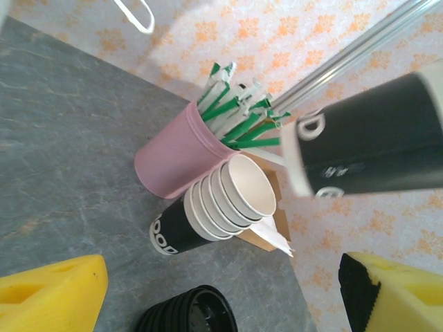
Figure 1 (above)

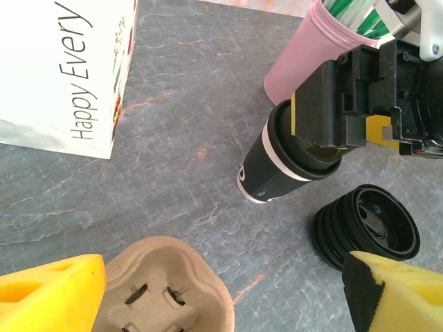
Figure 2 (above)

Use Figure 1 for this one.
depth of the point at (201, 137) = 37.4 centimeters
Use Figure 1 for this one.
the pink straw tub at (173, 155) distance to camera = 40.4 centimeters
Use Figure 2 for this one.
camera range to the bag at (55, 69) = 19.9 centimeters
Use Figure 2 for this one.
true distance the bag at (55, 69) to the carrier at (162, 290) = 19.9 centimeters
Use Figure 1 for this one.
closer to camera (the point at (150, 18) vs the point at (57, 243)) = the point at (57, 243)
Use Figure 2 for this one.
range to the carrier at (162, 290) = 23.9 centimeters
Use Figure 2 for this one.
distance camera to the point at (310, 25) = 36.3 centimeters
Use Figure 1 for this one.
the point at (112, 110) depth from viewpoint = 48.2 centimeters
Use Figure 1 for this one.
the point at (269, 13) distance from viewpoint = 56.8 centimeters
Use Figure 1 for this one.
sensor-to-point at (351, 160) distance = 17.5 centimeters
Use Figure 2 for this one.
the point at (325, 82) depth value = 18.4 centimeters
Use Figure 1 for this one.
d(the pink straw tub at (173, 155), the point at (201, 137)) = 5.8 centimeters
